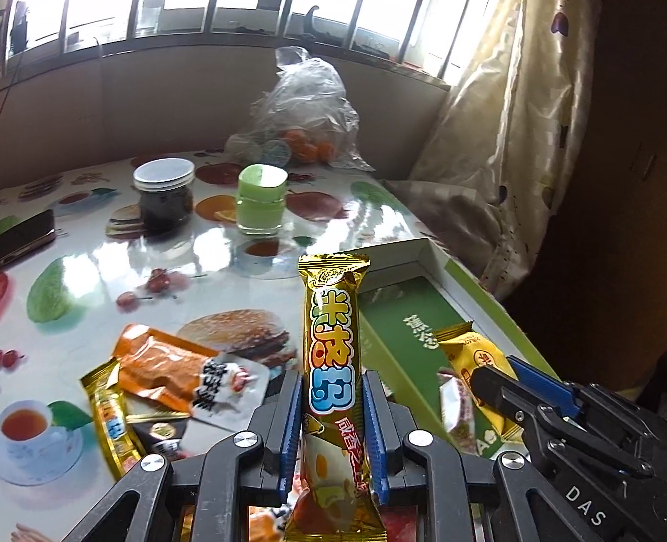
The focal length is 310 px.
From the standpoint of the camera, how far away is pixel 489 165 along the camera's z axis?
0.636 m

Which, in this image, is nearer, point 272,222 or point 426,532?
point 426,532

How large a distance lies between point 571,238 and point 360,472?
928 millimetres

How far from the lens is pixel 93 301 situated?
0.209m

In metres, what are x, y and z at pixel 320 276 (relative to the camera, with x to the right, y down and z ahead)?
(-0.006, 0.003, 0.142)

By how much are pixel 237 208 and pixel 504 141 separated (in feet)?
1.826

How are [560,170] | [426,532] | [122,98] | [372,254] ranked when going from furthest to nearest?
[560,170]
[122,98]
[372,254]
[426,532]

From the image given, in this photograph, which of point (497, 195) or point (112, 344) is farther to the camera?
point (497, 195)

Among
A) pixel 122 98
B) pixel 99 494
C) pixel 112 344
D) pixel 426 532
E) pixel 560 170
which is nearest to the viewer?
pixel 426 532

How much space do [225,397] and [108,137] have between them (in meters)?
0.516

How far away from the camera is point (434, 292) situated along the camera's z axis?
1.042 feet

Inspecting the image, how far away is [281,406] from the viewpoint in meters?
0.090

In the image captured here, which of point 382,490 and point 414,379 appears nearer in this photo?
point 382,490

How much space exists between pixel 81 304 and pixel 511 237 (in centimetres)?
74.2

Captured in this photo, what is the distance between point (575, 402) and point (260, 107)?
51.8 cm

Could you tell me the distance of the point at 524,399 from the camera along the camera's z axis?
4.63 inches

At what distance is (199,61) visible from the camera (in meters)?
0.413

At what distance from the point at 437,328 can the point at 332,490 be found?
221mm

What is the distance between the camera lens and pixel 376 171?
0.733m

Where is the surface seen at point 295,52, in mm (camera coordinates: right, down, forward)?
(-55, -337, 383)

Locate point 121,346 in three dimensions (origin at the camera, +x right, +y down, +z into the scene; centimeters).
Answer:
(-15.9, 5.3, 18.6)

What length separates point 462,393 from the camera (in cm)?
20.5

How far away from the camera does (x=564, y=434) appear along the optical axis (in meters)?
0.083
